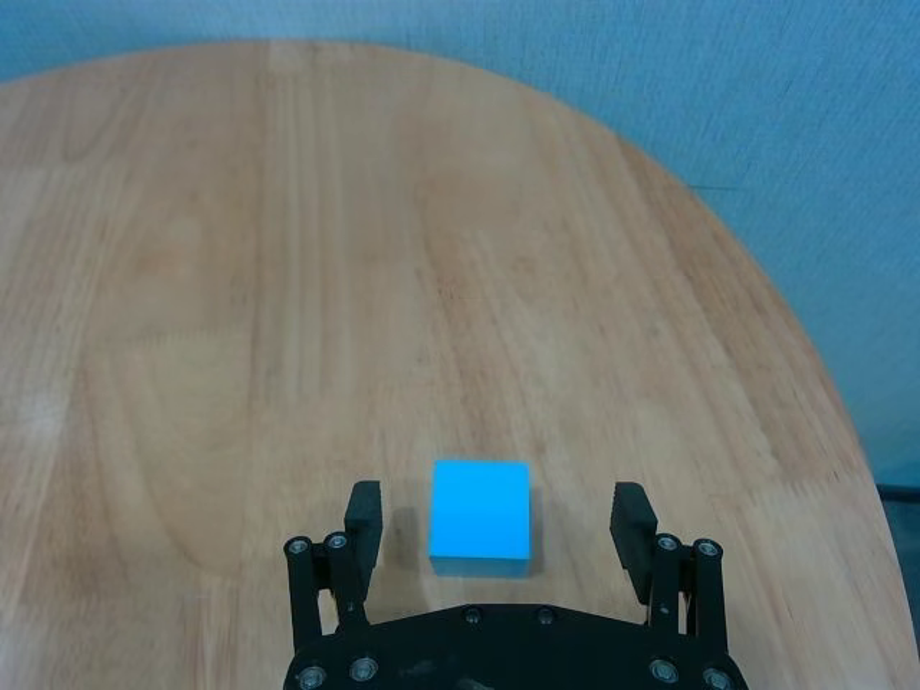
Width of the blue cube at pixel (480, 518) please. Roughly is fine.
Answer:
I'd say 3cm.
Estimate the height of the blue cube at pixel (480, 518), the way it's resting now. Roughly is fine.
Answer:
I'd say 3cm.
